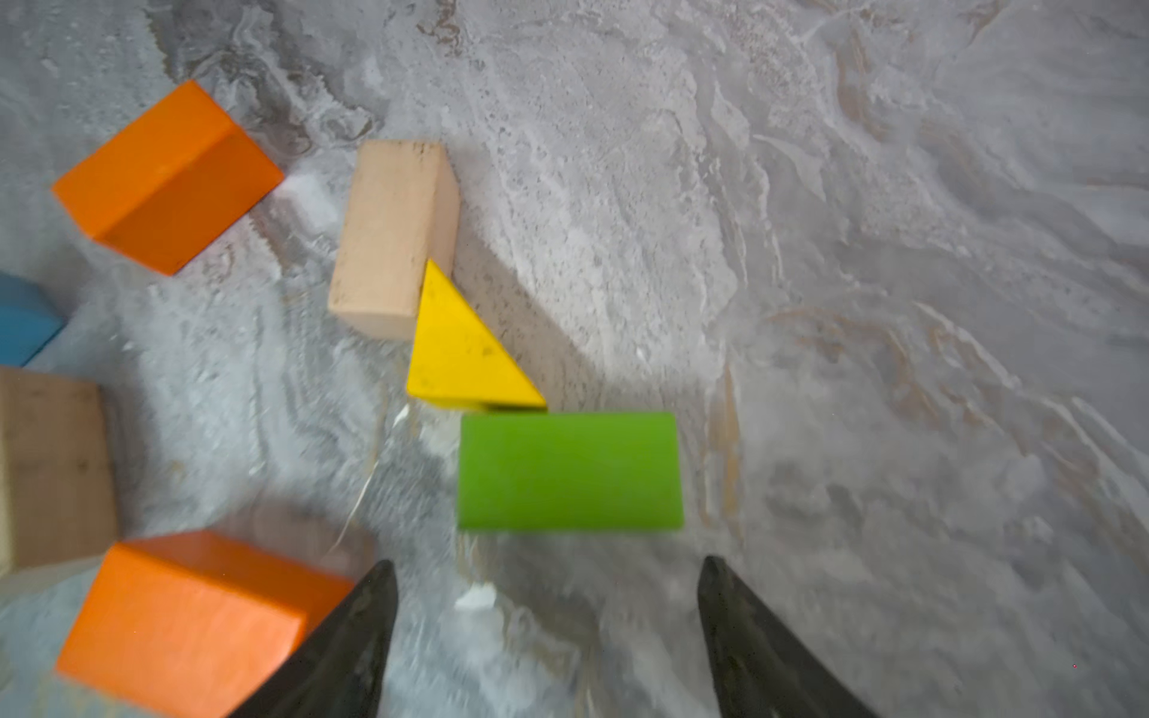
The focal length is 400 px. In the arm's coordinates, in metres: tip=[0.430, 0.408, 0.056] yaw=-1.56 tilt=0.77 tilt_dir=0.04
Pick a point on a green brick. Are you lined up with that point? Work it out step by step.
Green brick: pixel (569, 470)
Spot straight below the gripper: (557, 558)
Offset right in the picture ~ 0.004 m
Offset up in the picture ~ 0.024 m
Picture right, in the arm's axes = (cos(yaw), sin(yaw)) = (cos(-1.56), sin(-1.56)) = (0.011, -1.000)
Picture up, in the arm's axes = (-sin(yaw), cos(yaw)) = (1.000, 0.011)
Move = offset right * picture right + offset up * picture up = 0.004 * (0.011, -1.000) + 0.024 * (1.000, 0.011) = (0.024, -0.004) m
Target = tip + move = (0.430, 0.408) + (0.024, -0.004) = (0.454, 0.404) m
Distance to move = sqrt(0.024**2 + (-0.004)**2) = 0.024 m
Lined up (within 0.02 m)? 0.024 >= 0.02, so no
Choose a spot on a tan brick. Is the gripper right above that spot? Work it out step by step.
Tan brick: pixel (392, 236)
Spot straight below the gripper: (557, 558)
Offset right in the picture ~ -0.052 m
Offset up in the picture ~ 0.092 m
Picture right, in the arm's axes = (cos(yaw), sin(yaw)) = (cos(-1.56), sin(-1.56)) = (0.011, -1.000)
Picture up, in the arm's axes = (-sin(yaw), cos(yaw)) = (1.000, 0.011)
Move = offset right * picture right + offset up * picture up = -0.052 * (0.011, -1.000) + 0.092 * (1.000, 0.011) = (0.091, 0.053) m
Target = tip + move = (0.430, 0.408) + (0.091, 0.053) = (0.521, 0.461) m
Distance to move = sqrt(0.091**2 + 0.053**2) = 0.105 m
Lined up (within 0.02 m)? 0.105 >= 0.02, so no
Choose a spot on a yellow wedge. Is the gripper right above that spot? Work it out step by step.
Yellow wedge: pixel (458, 349)
Spot straight below the gripper: (557, 558)
Offset right in the picture ~ -0.028 m
Offset up in the picture ~ 0.056 m
Picture right, in the arm's axes = (cos(yaw), sin(yaw)) = (cos(-1.56), sin(-1.56)) = (0.011, -1.000)
Picture up, in the arm's axes = (-sin(yaw), cos(yaw)) = (1.000, 0.011)
Move = offset right * picture right + offset up * picture up = -0.028 * (0.011, -1.000) + 0.056 * (1.000, 0.011) = (0.056, 0.029) m
Target = tip + move = (0.430, 0.408) + (0.056, 0.029) = (0.486, 0.437) m
Distance to move = sqrt(0.056**2 + 0.029**2) = 0.063 m
Lined up (within 0.02 m)? 0.063 >= 0.02, so no
